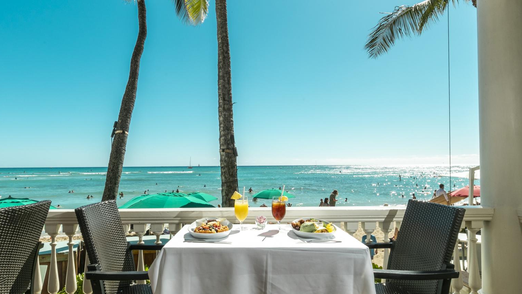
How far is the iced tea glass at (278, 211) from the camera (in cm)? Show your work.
Edge pixels: (280, 195), (278, 224)
Actual size ≈ 14.9 cm
Size in pixels = √((280 − 278)² + (224 − 195)²) = 29 px
Focal length ≈ 380 px
Distance = focal length × actual size ÷ size in pixels = 380 × 14.9 ÷ 29 = 195.2 cm
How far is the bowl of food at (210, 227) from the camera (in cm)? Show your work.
Edge pixels: (188, 228), (231, 228)
Actual size ≈ 20.0 cm
Size in pixels = 231 − 188 = 43 px
Distance = focal length × actual size ÷ size in pixels = 380 × 20.0 ÷ 43 = 176.7 cm
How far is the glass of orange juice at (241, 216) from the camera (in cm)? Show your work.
Edge pixels: (241, 198), (241, 229)
Actual size ≈ 16.3 cm
Size in pixels = 229 − 198 = 31 px
Distance = focal length × actual size ÷ size in pixels = 380 × 16.3 ÷ 31 = 199.8 cm
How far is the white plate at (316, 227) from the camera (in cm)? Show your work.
Edge pixels: (292, 227), (336, 229)
Actual size ≈ 19.9 cm
Size in pixels = √((336 − 292)² + (229 − 227)²) = 44 px
Distance = focal length × actual size ÷ size in pixels = 380 × 19.9 ÷ 44 = 171.9 cm
